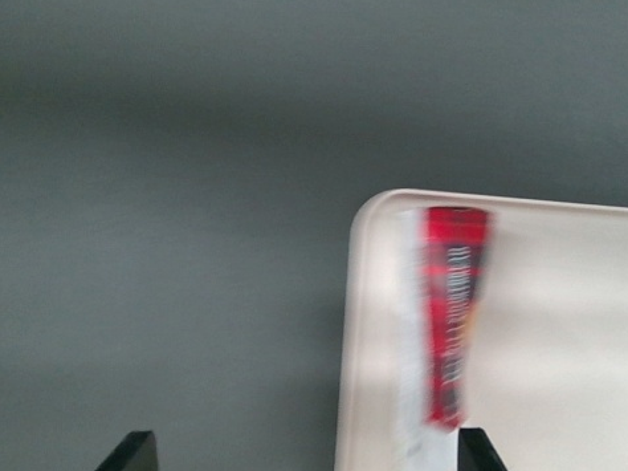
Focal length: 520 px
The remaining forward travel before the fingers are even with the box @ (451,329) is fifteen centimetres.
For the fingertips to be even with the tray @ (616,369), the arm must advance twenty-two centimetres.
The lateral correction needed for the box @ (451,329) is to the right.
